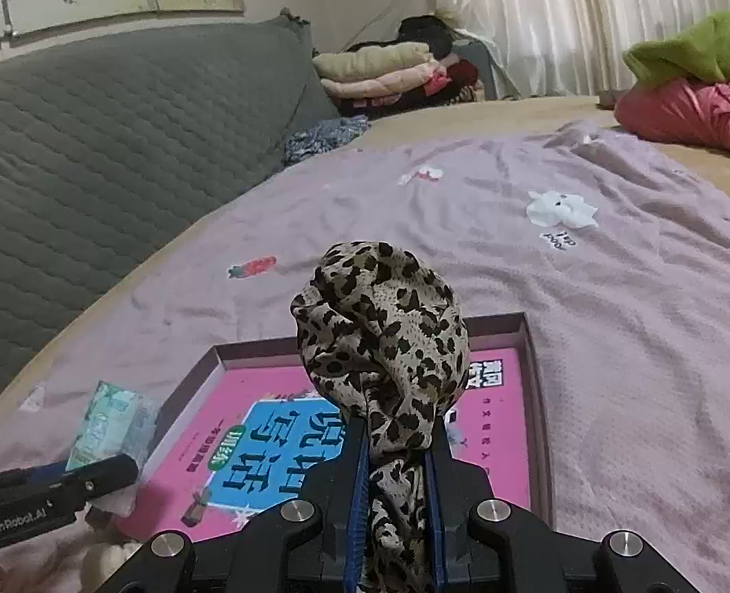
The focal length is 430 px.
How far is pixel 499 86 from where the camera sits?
92.19 inches

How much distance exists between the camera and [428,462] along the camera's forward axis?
3.69 inches

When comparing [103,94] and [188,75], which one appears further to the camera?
[188,75]

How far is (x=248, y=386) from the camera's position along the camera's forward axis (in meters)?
0.39

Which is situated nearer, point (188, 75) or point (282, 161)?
point (188, 75)

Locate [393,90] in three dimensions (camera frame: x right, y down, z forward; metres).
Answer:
(0.109, -0.893, 1.697)

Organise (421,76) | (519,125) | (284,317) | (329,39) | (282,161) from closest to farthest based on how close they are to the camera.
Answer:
(284,317)
(519,125)
(282,161)
(421,76)
(329,39)

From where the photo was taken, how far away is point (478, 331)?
334 mm

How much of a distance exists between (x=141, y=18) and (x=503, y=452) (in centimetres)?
154.9

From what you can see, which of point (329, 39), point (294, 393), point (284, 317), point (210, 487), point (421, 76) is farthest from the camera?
point (329, 39)

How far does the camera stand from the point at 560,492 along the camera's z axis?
0.20 metres

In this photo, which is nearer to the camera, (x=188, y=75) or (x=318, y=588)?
(x=318, y=588)

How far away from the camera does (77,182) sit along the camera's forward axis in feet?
2.27

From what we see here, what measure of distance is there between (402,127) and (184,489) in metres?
1.32

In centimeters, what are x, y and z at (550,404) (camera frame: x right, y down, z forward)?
(12.5, 7.2, 26.2)

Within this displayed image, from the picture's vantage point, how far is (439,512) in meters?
0.07

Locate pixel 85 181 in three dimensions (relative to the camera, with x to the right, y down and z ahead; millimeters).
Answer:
(-570, -237, 711)

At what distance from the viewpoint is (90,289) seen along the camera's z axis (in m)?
0.70

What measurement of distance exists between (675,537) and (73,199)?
37.94 inches

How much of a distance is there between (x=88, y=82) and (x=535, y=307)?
98.1 cm

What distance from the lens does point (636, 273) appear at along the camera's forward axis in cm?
34.6

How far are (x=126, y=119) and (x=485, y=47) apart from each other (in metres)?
2.17

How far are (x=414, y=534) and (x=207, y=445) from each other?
278 millimetres
